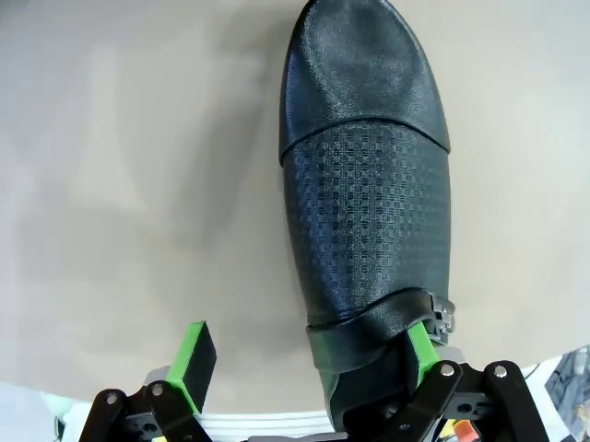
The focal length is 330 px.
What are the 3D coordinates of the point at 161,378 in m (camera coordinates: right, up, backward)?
(-0.046, -0.052, -0.100)

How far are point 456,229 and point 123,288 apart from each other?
22.5 centimetres

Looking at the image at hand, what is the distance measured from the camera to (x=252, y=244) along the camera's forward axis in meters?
0.19

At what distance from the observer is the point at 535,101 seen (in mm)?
169

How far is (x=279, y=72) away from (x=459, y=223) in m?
0.15

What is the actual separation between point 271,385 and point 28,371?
0.25 m

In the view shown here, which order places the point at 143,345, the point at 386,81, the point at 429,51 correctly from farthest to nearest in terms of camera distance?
1. the point at 143,345
2. the point at 429,51
3. the point at 386,81

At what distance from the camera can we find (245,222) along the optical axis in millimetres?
188

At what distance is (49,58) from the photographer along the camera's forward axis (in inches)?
5.15

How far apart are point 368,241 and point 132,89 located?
136 millimetres

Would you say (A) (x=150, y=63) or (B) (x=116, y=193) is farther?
(B) (x=116, y=193)

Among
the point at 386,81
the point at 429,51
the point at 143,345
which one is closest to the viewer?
the point at 386,81

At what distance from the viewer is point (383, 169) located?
0.12m

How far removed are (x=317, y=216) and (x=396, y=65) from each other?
0.07 metres

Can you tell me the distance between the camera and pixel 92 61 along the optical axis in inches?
5.40

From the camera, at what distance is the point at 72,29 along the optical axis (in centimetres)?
12.6

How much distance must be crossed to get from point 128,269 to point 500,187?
9.77 inches

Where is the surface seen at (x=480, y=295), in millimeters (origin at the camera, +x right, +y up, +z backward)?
(147, -55, -235)

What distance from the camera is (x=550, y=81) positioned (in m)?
0.16

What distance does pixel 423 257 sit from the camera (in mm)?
127

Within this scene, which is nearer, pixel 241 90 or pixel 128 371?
pixel 241 90

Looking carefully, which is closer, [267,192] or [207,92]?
[207,92]

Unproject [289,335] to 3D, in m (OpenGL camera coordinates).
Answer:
(-0.004, -0.078, -0.230)
